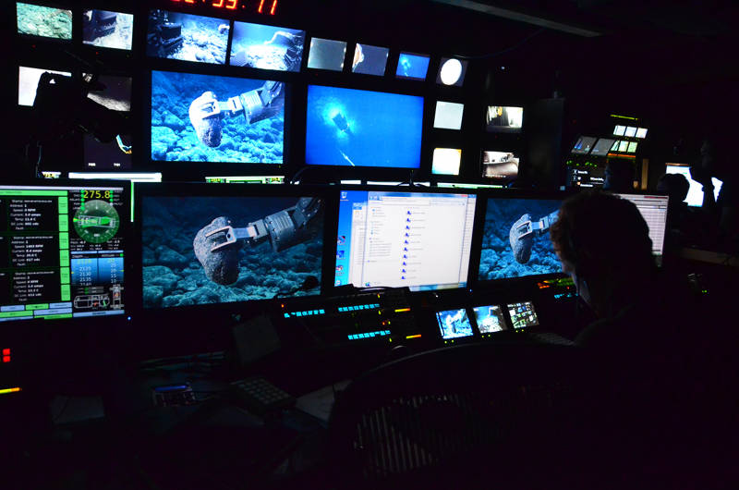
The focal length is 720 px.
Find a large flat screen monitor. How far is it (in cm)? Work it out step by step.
Location: (228, 243)
Edges: (141, 247), (322, 239)
Apparent size = √((322 − 141)² + (247 − 239)²) = 181 px
Real size ≈ 48.9 cm
Depth = focal length × real size / apparent size = 720 × 48.9 / 181 = 194.5 cm
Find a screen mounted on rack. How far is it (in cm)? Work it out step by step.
Location: (405, 238)
Edges: (336, 240), (471, 237)
Apparent size = √((471 − 336)² + (240 − 237)²) = 135 px
Real size ≈ 42.2 cm
Depth = focal length × real size / apparent size = 720 × 42.2 / 135 = 225.1 cm
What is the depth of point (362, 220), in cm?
218.8
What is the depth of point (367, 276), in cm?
224.2
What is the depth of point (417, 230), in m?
2.274
